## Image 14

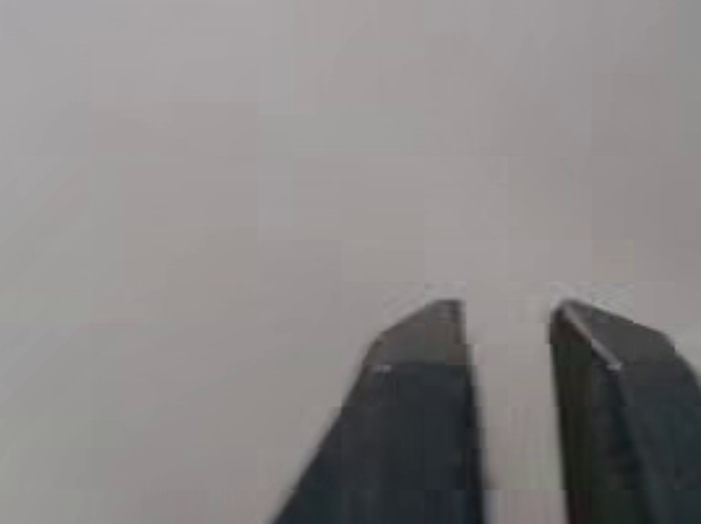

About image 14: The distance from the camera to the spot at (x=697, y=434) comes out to 70 mm.
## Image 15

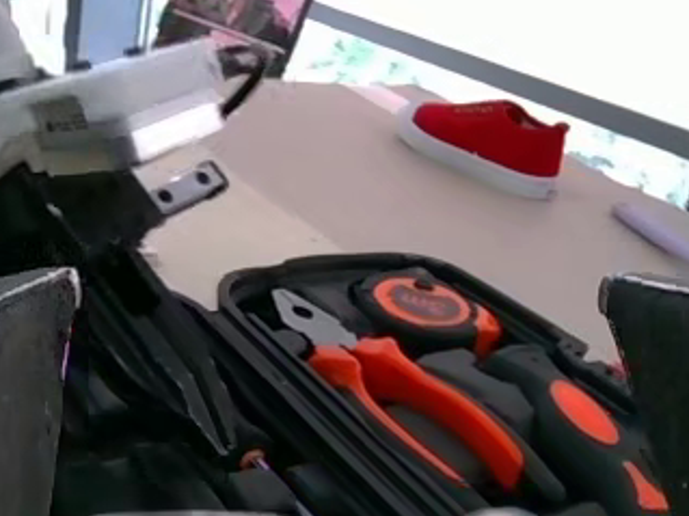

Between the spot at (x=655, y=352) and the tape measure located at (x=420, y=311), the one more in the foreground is the spot at (x=655, y=352).
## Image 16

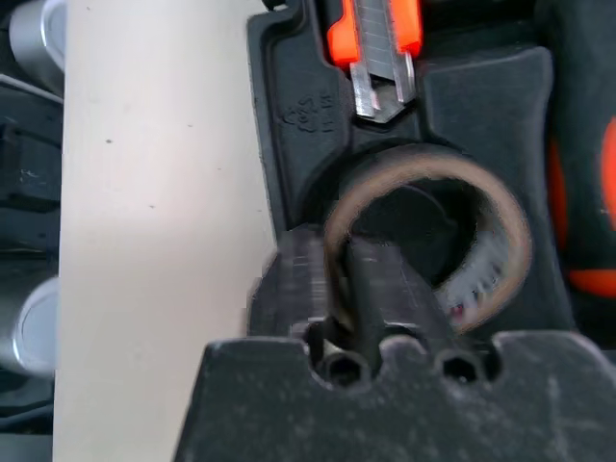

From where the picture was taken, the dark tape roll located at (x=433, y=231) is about 103 mm away.
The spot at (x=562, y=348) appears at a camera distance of 52 mm.
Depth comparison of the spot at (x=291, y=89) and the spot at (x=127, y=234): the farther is the spot at (x=127, y=234).
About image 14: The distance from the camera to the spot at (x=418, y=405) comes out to 73 mm.
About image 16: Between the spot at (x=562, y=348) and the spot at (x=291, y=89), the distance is 89 mm.
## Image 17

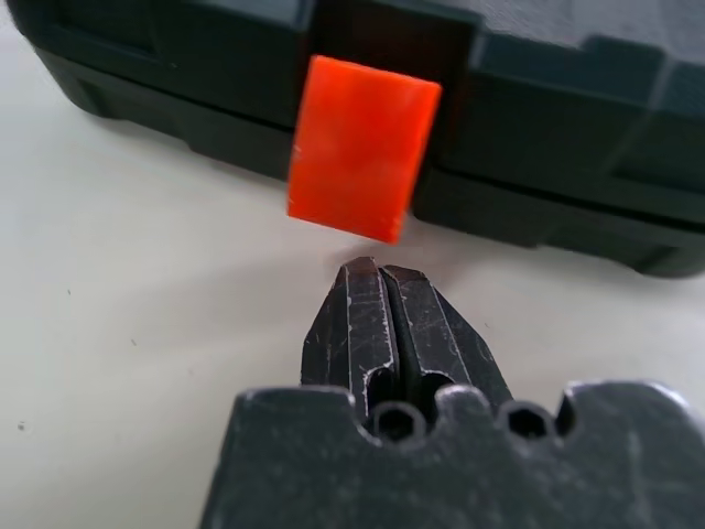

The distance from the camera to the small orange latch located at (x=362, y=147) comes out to 84 mm.
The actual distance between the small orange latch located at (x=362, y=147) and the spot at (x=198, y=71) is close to 56 mm.
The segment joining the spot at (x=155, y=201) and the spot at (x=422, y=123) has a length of 90 mm.
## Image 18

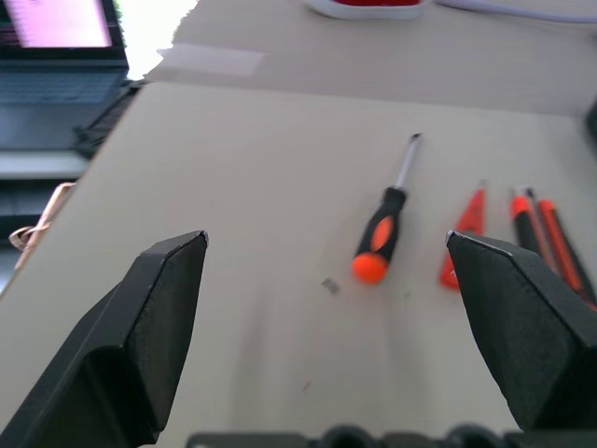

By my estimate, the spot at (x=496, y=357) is 79 mm from the camera.
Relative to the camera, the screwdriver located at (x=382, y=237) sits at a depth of 235 mm.
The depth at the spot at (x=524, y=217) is 263 mm.
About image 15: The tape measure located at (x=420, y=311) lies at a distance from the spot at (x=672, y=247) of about 323 mm.
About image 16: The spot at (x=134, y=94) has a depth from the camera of 151 mm.
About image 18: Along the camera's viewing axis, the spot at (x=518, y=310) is 73 mm out.
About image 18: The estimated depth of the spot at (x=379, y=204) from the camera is 279 mm.
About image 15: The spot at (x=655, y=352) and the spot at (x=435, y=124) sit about 649 mm from each other.
